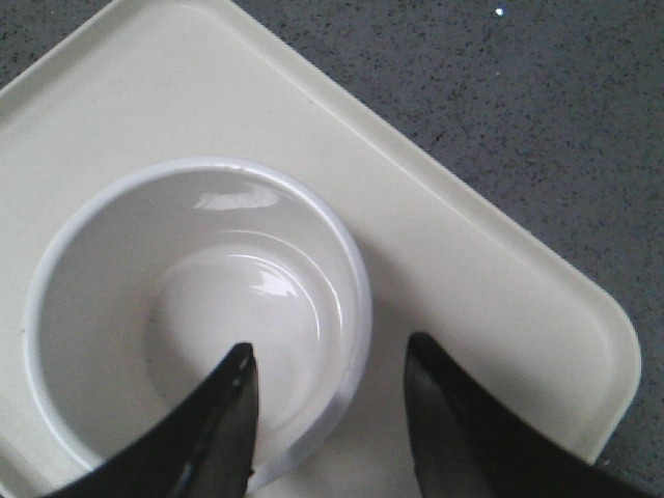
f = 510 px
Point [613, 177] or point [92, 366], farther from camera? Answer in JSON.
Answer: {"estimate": "point [613, 177]"}
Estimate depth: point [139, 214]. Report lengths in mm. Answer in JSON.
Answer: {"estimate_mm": 171}
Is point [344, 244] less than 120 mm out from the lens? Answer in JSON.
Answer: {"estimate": false}
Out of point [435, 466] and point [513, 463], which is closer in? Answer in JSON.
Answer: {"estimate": "point [513, 463]"}
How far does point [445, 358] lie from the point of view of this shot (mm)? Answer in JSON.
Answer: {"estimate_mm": 101}
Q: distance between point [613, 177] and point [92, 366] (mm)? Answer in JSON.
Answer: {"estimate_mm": 257}
